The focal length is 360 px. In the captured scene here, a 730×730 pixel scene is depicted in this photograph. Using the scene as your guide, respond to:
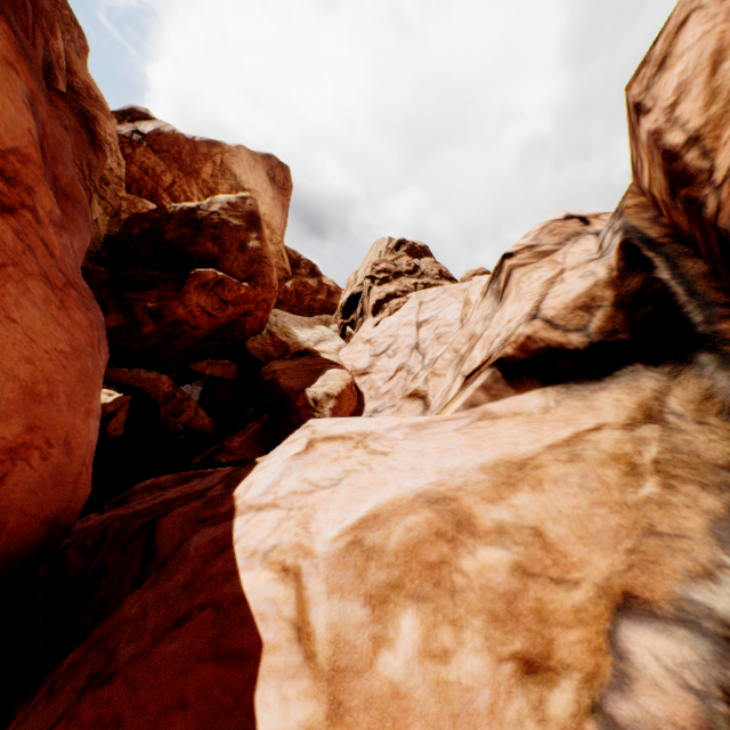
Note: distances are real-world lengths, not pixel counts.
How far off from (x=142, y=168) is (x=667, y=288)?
41.1 metres

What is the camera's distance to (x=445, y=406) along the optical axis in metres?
7.48

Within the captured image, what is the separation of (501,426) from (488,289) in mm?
5369

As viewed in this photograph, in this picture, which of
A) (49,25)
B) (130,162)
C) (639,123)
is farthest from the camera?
(130,162)

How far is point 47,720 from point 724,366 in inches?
344

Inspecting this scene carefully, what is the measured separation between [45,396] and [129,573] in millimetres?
3673

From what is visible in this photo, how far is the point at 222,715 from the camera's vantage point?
287 centimetres

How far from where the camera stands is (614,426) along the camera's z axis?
4922 millimetres

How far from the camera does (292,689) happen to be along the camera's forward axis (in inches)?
117

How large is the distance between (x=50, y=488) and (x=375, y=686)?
7064 mm

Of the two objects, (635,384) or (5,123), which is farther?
(5,123)

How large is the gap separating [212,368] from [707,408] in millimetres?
28620

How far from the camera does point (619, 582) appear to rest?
3410 millimetres

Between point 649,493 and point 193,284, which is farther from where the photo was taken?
point 193,284

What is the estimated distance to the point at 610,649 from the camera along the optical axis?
3.04m

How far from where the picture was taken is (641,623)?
10.4ft

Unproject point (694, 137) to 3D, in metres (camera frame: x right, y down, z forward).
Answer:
(4.57, -3.16, 5.07)

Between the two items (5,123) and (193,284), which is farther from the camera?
(193,284)

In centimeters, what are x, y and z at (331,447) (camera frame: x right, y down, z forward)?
(-54, 133, 588)

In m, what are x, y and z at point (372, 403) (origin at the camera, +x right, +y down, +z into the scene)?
(0.45, 2.31, 22.11)

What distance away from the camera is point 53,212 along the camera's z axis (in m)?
7.55

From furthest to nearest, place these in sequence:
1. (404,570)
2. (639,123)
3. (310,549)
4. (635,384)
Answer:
(639,123) > (635,384) > (310,549) > (404,570)

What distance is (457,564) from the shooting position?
142 inches
